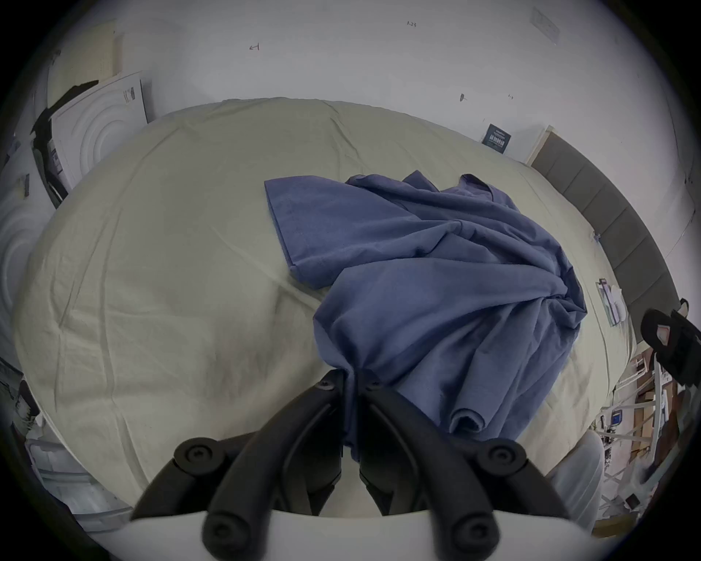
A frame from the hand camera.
[request] Find the distance between point column 494, row 165 and the camera. (in mm) No need to be exact. Just the number.
[reply] 494
[request] What depth does the camera see point column 297, row 460 at, in mm? No need to be exact. Just the number.
[reply] 49
[request] Note to self: check how much farther point column 229, row 118 is from the camera than point column 413, row 347. (in mm) No need to be exact. Just the number.
[reply] 241
[request] What's the straight distance from point column 414, row 367 over to point column 229, row 118, in mm? No need to be exact. Just the number.
[reply] 647
[request] Given 70 mm, is point column 219, row 251 nearer the camera than that?
[reply] No.
[request] Can you tell how far point column 372, row 218 is from the camera, in mm? No need to be exact. Just the number.
[reply] 197
[request] If you measured straight from point column 413, row 347 to point column 494, row 165 with a ruler, what would you get, in mm? No need to be exact. Just the number.
[reply] 695
